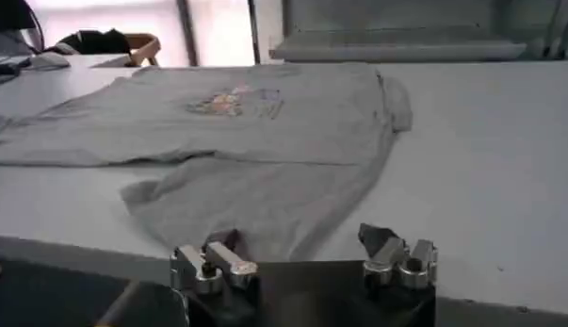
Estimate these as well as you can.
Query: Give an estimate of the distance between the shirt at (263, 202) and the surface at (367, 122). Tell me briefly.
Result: It's about 20.0 cm.
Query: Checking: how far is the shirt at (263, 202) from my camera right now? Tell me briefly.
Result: 26.5 cm.
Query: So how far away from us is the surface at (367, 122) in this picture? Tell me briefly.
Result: I'd say 39.7 cm.
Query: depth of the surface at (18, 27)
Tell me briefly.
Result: That's 105.5 cm.
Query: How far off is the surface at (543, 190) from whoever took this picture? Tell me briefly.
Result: About 25.1 cm from the camera.
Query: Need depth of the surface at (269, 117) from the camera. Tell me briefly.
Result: Estimated at 43.8 cm.
